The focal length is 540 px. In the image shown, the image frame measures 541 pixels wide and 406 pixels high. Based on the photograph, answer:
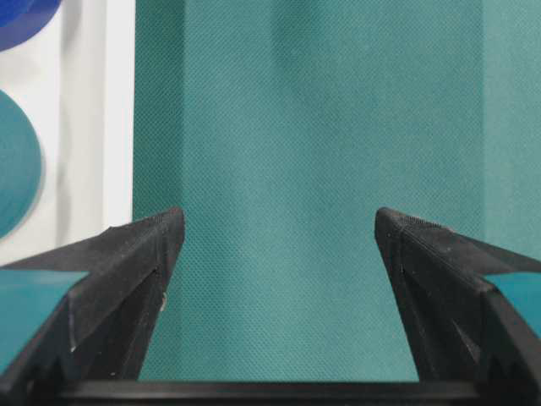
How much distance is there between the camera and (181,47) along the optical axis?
23.2 centimetres

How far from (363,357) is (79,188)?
13.8 centimetres

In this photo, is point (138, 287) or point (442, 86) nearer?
point (138, 287)

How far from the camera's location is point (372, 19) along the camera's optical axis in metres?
0.234

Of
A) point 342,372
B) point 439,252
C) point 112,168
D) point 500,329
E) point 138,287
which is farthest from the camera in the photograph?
point 342,372

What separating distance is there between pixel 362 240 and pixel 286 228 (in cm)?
3.2

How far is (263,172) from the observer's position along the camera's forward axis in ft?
0.749

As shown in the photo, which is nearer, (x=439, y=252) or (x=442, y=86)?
(x=439, y=252)

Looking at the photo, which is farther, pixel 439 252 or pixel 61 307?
pixel 439 252

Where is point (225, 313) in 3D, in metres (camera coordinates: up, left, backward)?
(-0.047, 0.015, -0.223)

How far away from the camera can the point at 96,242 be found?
0.413 ft

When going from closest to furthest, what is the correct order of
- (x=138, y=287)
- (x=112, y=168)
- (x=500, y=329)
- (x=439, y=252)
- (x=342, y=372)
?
(x=500, y=329), (x=439, y=252), (x=138, y=287), (x=112, y=168), (x=342, y=372)

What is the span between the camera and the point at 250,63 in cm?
23.2

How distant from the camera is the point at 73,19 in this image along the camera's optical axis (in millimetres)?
232

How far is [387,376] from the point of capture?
0.728 ft

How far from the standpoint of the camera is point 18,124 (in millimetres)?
206

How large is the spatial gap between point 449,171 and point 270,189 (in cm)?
7.7

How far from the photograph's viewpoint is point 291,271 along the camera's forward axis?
0.738 ft

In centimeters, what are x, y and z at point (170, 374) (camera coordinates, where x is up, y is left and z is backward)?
(-7.2, 3.8, -22.1)

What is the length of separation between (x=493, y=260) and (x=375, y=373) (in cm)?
12.8

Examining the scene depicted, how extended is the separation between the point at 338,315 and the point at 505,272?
0.426 ft

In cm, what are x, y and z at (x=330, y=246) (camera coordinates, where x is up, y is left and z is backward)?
(-2.0, -2.9, -22.6)

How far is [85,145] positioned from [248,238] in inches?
3.12
